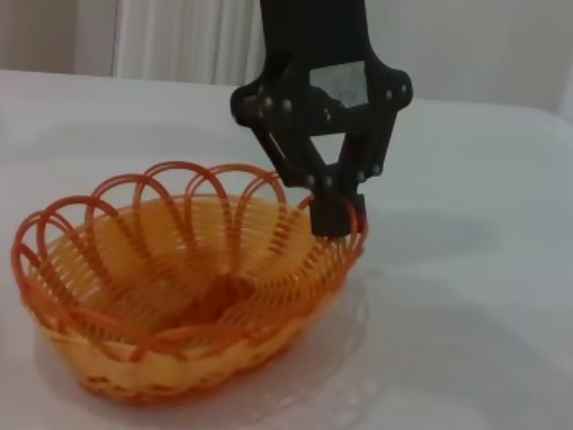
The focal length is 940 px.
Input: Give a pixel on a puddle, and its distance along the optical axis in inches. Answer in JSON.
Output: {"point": null, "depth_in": null}
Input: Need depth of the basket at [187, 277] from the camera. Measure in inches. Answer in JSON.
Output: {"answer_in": 17.5}
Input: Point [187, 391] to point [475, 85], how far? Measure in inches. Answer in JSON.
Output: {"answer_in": 41.0}
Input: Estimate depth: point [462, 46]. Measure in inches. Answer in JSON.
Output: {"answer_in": 53.9}
